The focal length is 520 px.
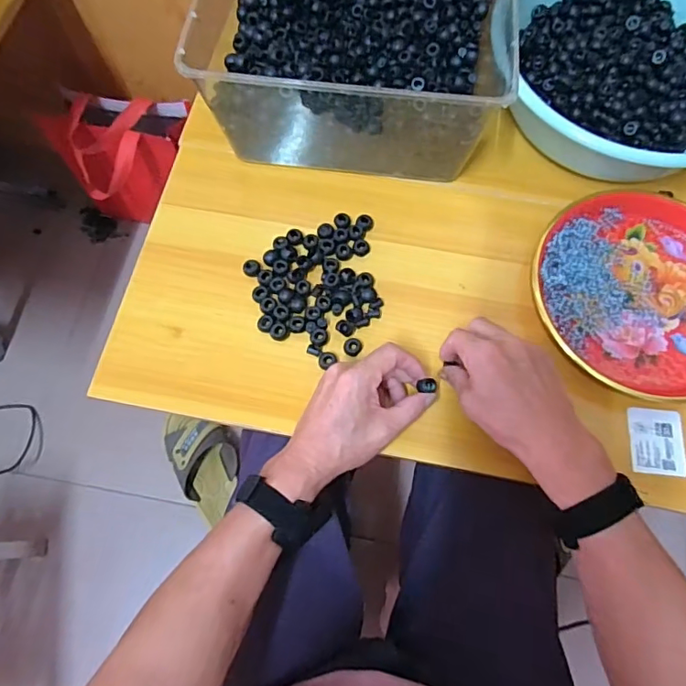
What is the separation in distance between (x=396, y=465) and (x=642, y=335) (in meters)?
0.510

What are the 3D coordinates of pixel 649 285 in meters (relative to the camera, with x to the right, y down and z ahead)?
(0.309, -0.059, 0.515)

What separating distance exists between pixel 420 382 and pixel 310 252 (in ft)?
0.579

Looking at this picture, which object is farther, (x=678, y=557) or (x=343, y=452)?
(x=678, y=557)

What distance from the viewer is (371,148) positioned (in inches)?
21.13

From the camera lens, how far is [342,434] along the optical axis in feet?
1.383

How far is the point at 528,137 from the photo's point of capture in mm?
556

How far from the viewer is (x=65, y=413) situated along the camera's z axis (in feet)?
3.140

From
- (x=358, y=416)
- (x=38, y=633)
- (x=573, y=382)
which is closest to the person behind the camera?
(x=358, y=416)

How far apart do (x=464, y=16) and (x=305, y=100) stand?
0.206m

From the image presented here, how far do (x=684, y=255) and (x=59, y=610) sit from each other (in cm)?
101.3

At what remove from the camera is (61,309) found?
3.321 feet

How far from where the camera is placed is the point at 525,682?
1.552ft

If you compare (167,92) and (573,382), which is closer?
(573,382)

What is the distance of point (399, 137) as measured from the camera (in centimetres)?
50.2

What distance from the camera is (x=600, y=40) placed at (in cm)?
53.5

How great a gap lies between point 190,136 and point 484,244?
1.137 feet

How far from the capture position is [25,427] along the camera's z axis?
93.7cm

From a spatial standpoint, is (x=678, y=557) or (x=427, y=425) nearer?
(x=427, y=425)

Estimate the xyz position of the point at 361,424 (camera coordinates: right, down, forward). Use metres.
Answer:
(0.015, 0.065, 0.422)

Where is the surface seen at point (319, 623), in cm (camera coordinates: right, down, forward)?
(-2.2, 26.4, 50.4)

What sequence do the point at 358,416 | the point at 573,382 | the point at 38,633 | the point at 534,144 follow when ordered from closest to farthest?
1. the point at 358,416
2. the point at 573,382
3. the point at 534,144
4. the point at 38,633

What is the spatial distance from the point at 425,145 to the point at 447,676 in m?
0.508
